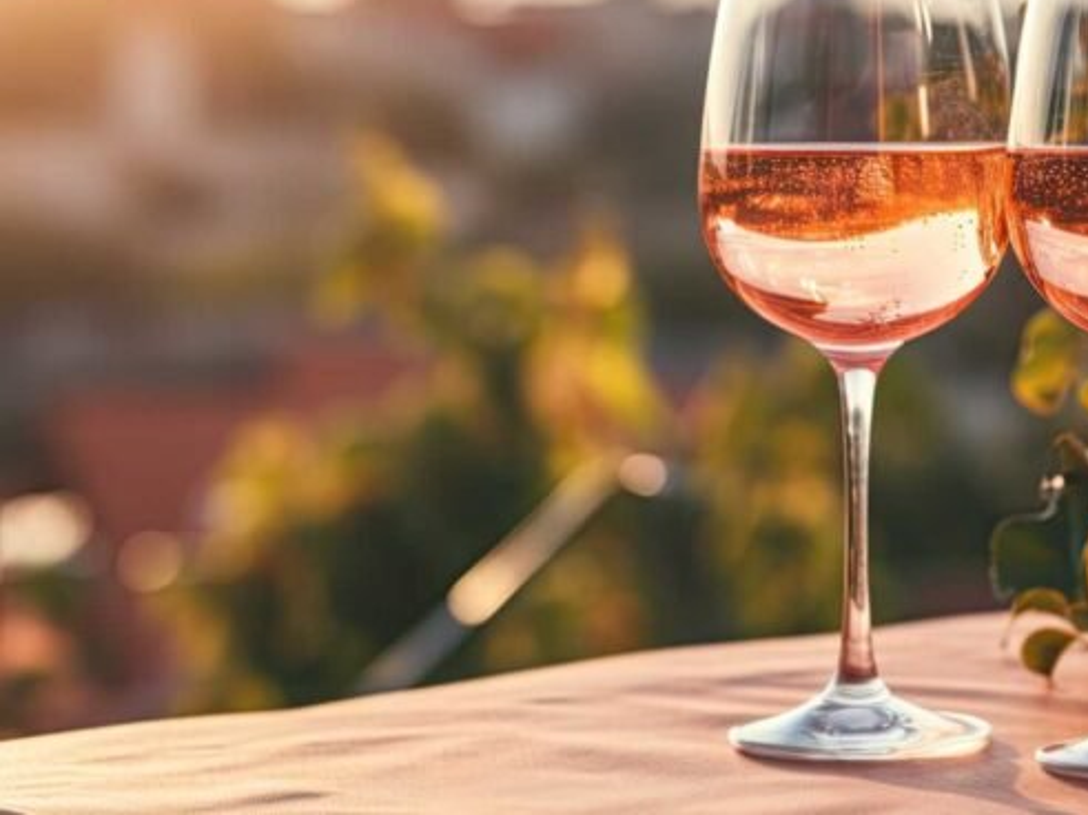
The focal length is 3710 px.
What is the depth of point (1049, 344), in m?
1.20
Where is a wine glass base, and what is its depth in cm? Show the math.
Position in the image: (860, 729)
Opposite edges: (727, 731), (989, 729)
Size in pixels = sqrt((989 - 727)^2 + (731 - 729)^2) = 262 px
Physical size ≈ 6.9 cm
Distance from the camera = focal length * physical size / size in pixels = 3710 * 6.9 / 262 = 97.7 cm
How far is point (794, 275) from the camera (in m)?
0.97
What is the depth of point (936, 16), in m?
0.98
